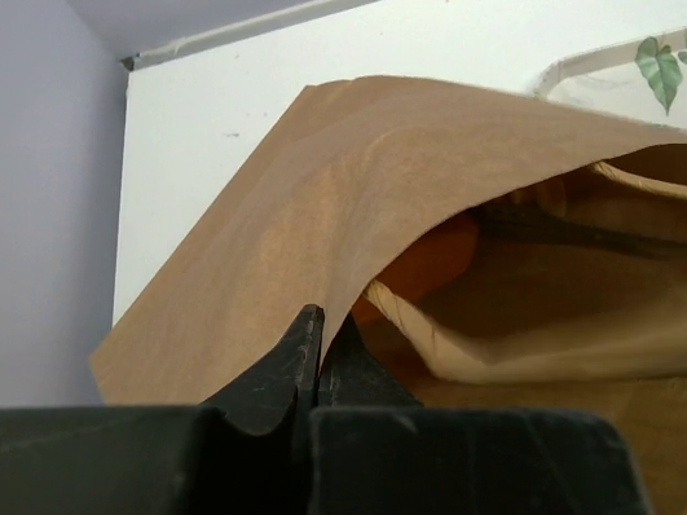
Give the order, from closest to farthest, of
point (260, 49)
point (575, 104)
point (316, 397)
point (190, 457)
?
point (190, 457), point (316, 397), point (575, 104), point (260, 49)

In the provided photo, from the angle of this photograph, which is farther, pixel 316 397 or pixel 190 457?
pixel 316 397

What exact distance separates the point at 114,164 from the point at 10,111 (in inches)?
4.60

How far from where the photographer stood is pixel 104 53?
59.1 cm

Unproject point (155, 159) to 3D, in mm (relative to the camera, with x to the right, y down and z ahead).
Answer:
(-195, -101, 525)

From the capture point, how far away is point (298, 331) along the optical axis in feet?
0.395

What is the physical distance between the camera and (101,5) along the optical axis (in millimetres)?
555

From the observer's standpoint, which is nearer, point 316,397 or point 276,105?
point 316,397

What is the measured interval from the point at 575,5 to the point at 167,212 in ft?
1.441

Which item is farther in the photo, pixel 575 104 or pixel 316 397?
pixel 575 104

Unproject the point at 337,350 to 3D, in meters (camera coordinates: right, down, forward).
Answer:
(-0.001, 0.020, 0.107)

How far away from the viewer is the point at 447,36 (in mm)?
500

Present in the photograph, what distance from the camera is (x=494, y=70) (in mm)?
470

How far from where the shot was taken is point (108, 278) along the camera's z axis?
49.1 cm

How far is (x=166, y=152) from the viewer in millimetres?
525

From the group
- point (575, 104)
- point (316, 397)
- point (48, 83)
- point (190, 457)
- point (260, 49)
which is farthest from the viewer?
point (260, 49)

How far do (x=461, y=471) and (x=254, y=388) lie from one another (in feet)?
0.200

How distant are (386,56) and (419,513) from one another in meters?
0.527

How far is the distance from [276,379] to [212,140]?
0.466 metres

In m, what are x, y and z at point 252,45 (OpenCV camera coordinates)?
(-0.100, -0.234, 0.559)

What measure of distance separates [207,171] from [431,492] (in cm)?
50.3

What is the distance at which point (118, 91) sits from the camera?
0.588 metres

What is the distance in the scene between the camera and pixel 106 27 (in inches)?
22.82
